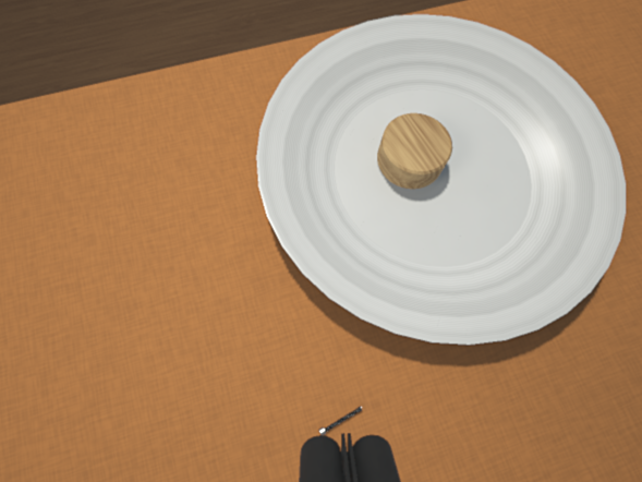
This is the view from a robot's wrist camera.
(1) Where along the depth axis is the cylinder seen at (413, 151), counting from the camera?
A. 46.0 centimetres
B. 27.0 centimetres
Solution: B.
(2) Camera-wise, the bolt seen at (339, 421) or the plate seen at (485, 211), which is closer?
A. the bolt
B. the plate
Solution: A.
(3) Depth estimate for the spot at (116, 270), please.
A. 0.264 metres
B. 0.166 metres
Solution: A.
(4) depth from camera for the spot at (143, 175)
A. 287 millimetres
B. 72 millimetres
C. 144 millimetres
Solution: A.
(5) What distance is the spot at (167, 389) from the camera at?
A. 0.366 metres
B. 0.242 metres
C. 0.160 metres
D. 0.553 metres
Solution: B.
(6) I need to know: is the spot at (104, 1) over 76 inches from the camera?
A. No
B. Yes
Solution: A.
